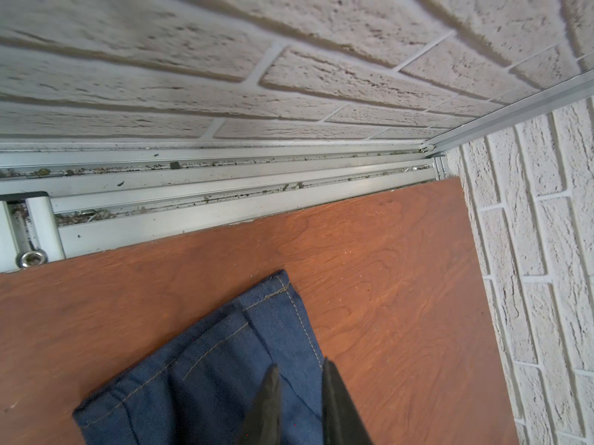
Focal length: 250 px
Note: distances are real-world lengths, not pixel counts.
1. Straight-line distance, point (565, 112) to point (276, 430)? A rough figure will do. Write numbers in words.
six hundred nineteen millimetres
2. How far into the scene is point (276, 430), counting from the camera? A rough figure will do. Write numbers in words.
seventy-three millimetres
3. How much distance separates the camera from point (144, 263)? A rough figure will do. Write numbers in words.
one hundred seventy-three millimetres
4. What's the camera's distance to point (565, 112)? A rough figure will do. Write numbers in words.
four hundred fourteen millimetres
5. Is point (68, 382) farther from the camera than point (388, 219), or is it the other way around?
point (388, 219)
